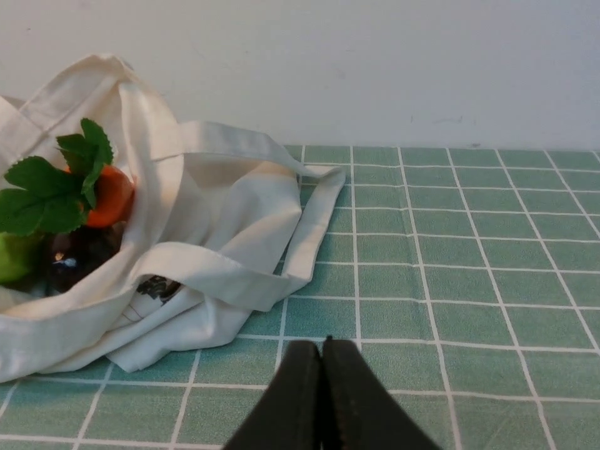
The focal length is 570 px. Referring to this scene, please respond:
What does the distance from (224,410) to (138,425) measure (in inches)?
1.78

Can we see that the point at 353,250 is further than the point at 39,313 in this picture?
Yes

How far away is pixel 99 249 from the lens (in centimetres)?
32.7

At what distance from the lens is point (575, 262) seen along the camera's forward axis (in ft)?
1.400

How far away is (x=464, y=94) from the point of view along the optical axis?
547mm

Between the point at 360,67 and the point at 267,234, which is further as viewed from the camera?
the point at 360,67

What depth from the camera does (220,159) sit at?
0.409 metres

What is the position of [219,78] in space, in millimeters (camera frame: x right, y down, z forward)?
(-77, -140, 540)

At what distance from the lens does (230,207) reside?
393 mm

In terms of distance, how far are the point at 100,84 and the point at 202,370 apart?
0.224 metres

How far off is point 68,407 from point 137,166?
15.0 centimetres

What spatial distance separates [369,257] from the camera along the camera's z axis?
42.3 centimetres

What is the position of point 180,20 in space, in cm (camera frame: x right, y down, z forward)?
(-10.6, -18.3, 50.7)

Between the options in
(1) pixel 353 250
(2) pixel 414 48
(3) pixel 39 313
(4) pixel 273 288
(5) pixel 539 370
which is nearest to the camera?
(5) pixel 539 370

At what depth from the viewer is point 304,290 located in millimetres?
391

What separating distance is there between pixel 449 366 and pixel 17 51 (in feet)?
1.528

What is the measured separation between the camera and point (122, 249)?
311 mm

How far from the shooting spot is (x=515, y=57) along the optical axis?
1.715 feet

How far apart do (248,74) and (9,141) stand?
8.86 inches

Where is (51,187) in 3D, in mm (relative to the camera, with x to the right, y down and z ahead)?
(-134, -20, 306)

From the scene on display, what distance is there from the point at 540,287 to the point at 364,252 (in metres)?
0.125

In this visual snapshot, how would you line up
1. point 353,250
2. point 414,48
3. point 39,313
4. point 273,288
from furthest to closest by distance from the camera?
point 414,48 > point 353,250 > point 273,288 > point 39,313

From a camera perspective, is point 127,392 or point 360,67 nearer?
point 127,392
